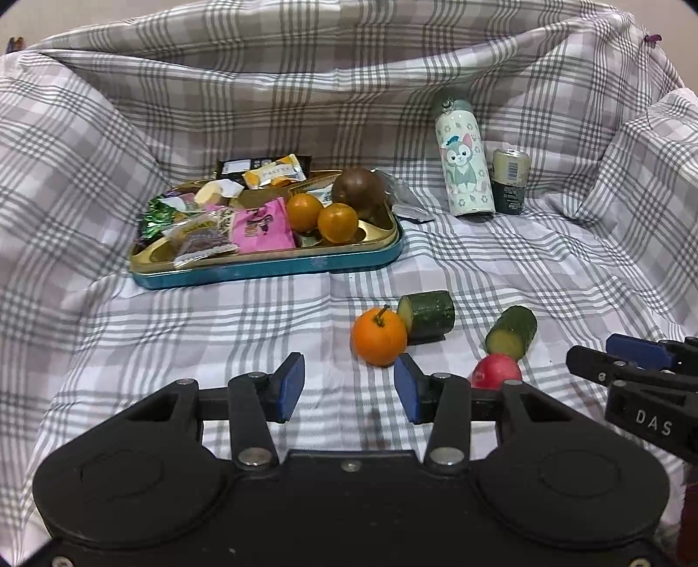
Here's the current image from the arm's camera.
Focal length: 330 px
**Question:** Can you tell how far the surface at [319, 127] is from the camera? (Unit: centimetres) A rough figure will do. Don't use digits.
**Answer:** Forty-three centimetres

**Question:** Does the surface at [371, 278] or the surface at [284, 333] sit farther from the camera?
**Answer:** The surface at [371, 278]

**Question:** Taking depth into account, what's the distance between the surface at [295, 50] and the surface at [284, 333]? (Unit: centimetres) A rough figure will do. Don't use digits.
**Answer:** Thirty-seven centimetres

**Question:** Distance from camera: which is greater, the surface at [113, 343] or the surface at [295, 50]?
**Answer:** The surface at [295, 50]

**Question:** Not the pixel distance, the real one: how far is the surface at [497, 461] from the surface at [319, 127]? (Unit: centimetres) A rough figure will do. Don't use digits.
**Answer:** Forty-seven centimetres

